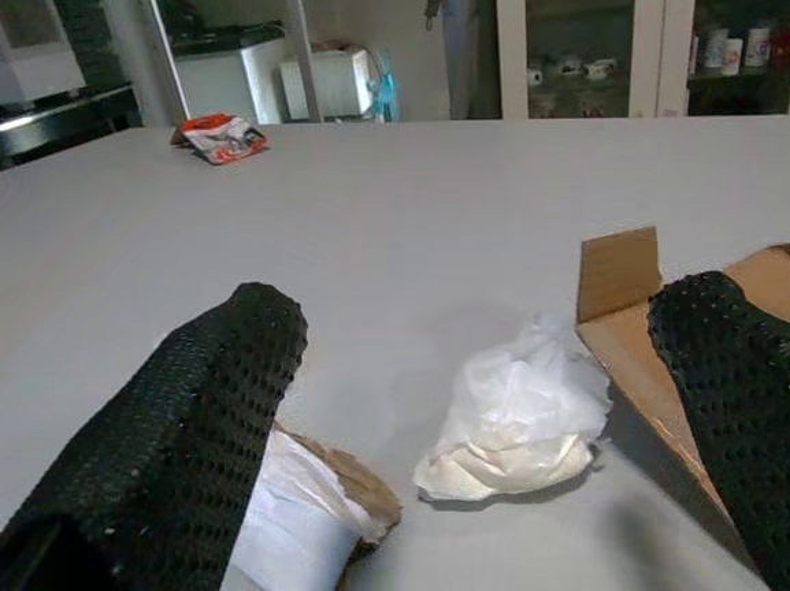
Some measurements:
Distance of the tissue near column 514, row 413 from the lens? Roughly is fine.
=> around 17 cm
Let's figure out how wide the tissue near column 514, row 413 is. Roughly is fine.
=> around 5 cm
